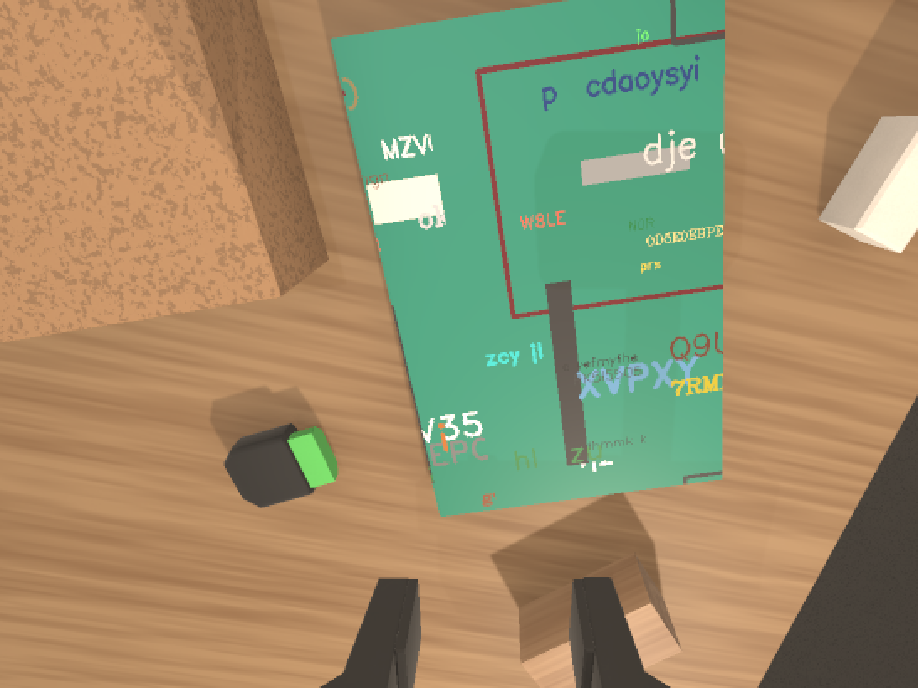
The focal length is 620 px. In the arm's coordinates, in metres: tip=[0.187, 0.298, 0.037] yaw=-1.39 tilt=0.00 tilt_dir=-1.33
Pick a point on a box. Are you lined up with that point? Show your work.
Box: at (96, 155)
Spot straight below the gripper: (495, 415)
Error right in the picture ≈ -0.105 m
Error up in the picture ≈ 0.093 m
Picture right, in the arm's axes = (cos(yaw), sin(yaw)) = (cos(-1.39), sin(-1.39)) = (0.180, -0.984)
Picture up, in the arm's axes = (-sin(yaw), cos(yaw)) = (0.984, 0.180)
Move = error right * picture right + error up * picture up = -0.105 * (0.180, -0.984) + 0.093 * (0.984, 0.180) = (0.073, 0.120) m
Goal = tip + move = (0.187, 0.298) + (0.073, 0.120) = (0.260, 0.418) m
Distance to move = sqrt(0.073^2 + 0.120^2) = 0.140 m
Lined up (within 0.02 m)? 0.140 >= 0.02, so no
